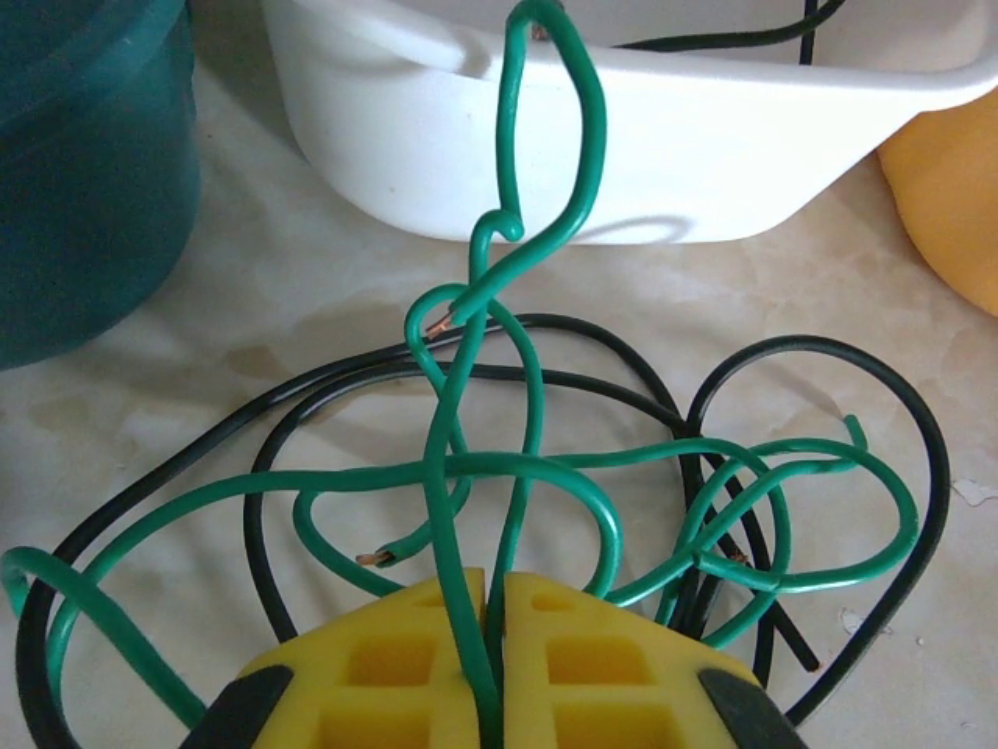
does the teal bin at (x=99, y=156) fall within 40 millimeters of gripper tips no
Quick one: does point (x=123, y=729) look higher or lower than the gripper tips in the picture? lower
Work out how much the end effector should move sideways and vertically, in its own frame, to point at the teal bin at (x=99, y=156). 54 millimeters left; 63 millimeters up
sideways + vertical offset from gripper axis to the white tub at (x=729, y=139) 43 millimeters right; 62 millimeters up
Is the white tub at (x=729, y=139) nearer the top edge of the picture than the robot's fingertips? yes
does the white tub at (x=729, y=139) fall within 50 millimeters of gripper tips no
